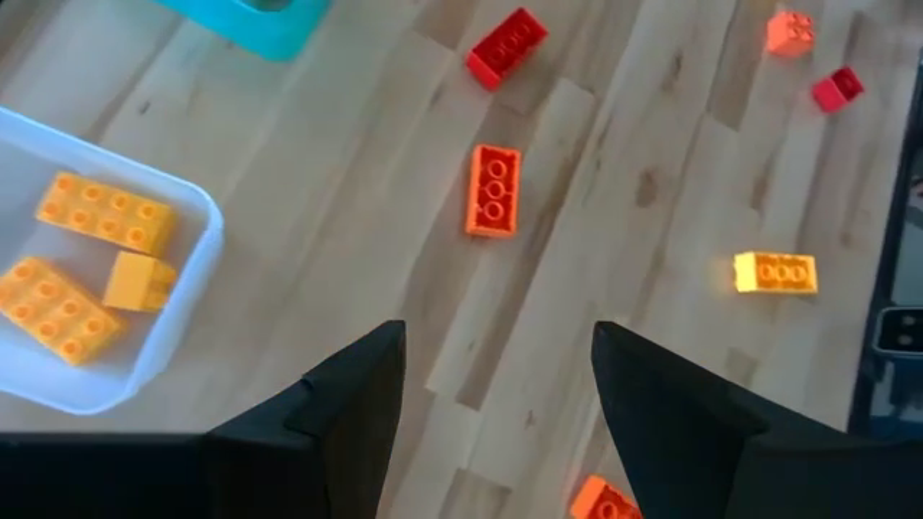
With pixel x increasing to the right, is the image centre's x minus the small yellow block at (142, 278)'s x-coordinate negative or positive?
positive

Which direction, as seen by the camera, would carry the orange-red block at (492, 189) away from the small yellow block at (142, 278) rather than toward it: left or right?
right

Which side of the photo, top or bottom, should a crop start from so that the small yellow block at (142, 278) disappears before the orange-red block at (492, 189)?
bottom

